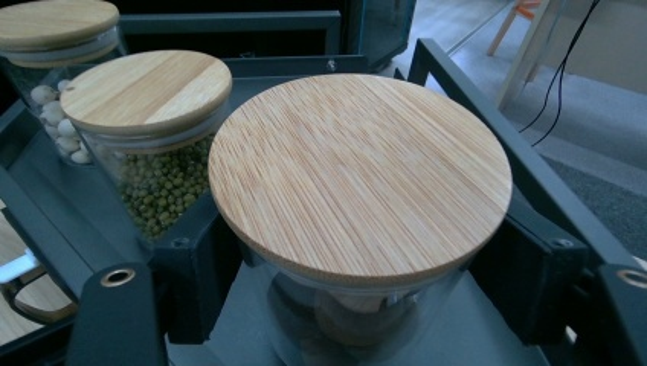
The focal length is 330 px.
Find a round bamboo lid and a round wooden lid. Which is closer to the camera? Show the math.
Round bamboo lid: at (51, 25), depth ≈ 18.0 cm
Round wooden lid: at (360, 177), depth ≈ 7.0 cm
Compare the depths: 7.0 < 18.0
Closer: round wooden lid
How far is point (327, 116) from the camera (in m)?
0.085
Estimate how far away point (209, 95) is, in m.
0.140
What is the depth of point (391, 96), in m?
0.091
